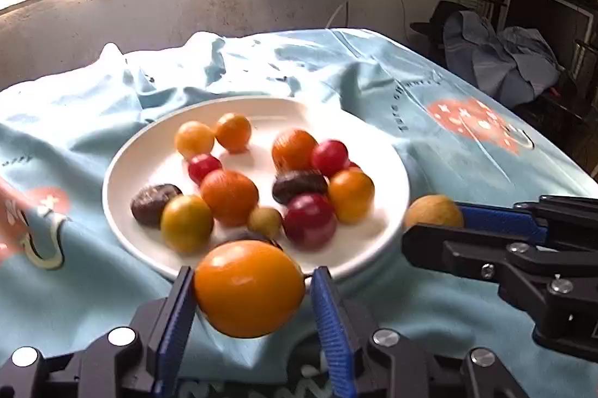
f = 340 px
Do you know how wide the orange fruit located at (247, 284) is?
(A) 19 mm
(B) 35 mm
B

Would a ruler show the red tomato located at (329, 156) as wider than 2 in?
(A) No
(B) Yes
A

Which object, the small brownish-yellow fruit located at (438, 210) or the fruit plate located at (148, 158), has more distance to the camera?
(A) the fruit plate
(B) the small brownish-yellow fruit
A

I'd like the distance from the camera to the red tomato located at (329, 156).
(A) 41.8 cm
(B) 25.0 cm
B

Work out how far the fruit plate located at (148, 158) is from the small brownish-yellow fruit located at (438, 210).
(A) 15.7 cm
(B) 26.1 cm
B

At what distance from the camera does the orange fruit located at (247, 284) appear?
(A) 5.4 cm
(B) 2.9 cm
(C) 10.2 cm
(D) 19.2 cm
C

